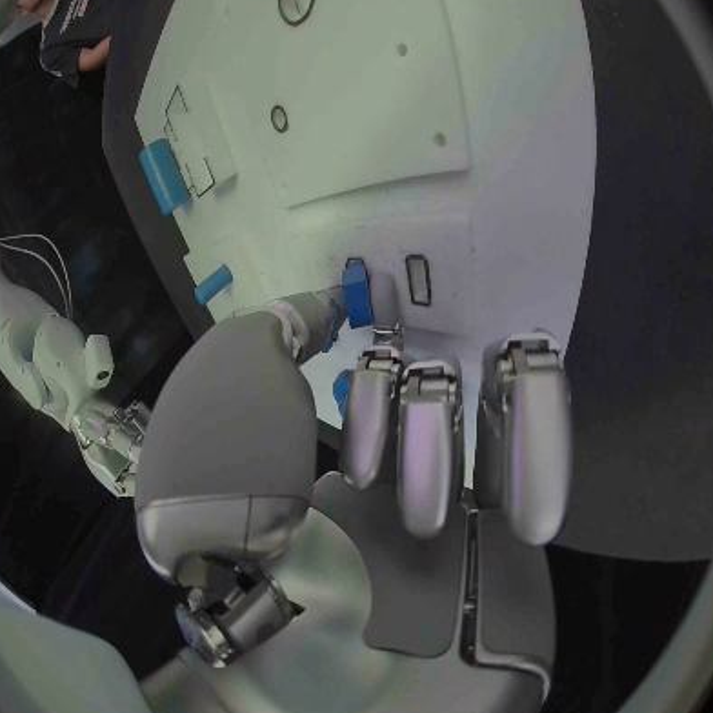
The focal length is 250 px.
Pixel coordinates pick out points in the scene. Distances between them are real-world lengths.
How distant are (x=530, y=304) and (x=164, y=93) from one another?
1.003ft

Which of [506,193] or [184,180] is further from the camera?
[184,180]

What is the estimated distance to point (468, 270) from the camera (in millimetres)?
105

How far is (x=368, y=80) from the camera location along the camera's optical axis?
7.4cm

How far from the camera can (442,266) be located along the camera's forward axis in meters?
0.11

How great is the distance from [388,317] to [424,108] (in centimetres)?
8.1

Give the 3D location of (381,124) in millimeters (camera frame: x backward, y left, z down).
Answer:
(-83, -11, -75)

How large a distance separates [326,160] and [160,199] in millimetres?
185

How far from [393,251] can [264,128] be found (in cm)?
9.3

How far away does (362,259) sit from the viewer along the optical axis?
0.427 ft

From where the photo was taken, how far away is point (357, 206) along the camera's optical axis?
0.12m

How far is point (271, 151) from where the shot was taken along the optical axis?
116 mm

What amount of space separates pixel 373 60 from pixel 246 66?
8.0 cm

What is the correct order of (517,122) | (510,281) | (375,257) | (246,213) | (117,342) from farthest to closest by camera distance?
(117,342), (246,213), (375,257), (510,281), (517,122)

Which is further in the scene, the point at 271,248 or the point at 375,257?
the point at 271,248

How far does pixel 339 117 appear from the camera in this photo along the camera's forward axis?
8.9 cm

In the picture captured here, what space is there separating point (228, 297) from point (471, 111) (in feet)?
0.82

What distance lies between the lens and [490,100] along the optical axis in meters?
0.06

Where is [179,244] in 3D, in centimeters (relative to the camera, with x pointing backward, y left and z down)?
(-26.9, 24.2, -12.0)

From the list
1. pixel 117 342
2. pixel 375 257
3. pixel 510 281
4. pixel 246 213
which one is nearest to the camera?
pixel 510 281

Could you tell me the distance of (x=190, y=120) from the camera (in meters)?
0.12

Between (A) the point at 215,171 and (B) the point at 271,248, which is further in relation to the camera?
(B) the point at 271,248

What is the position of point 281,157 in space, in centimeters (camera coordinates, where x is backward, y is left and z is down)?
(-11.5, 4.1, -8.9)
